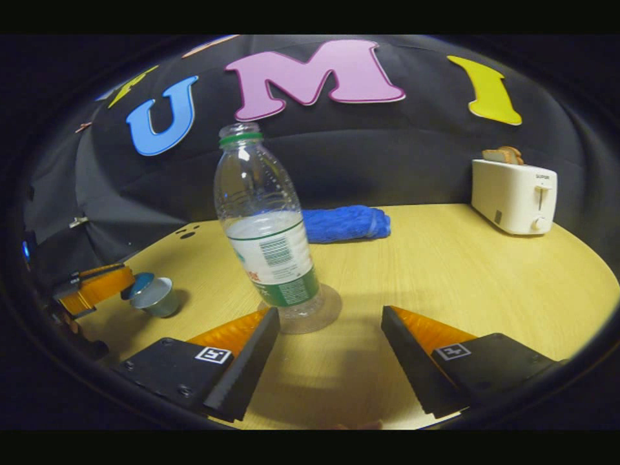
Estimate the real-world distance between point (385, 190) and point (370, 161). Answer in cm.
9.7 cm
Point (370, 161) vs point (308, 257), which is nearer the lens?
Point (308, 257)
How far does the camera sit from point (250, 162)? Answer in cm.
13.5 cm
Need depth of point (385, 190) from the camera. Answer in cm.
51.2 cm
Could you check if point (194, 290) is closer to the camera than 20 cm? Return a boolean.
False
How far does the camera sit from point (254, 281)? Answer in cm.
17.6 cm
what is distance of point (433, 263) to the camera
Answer in cm.
25.9 cm
Next, the distance between point (194, 290) and point (433, 263). Answer in cm.
38.1 cm
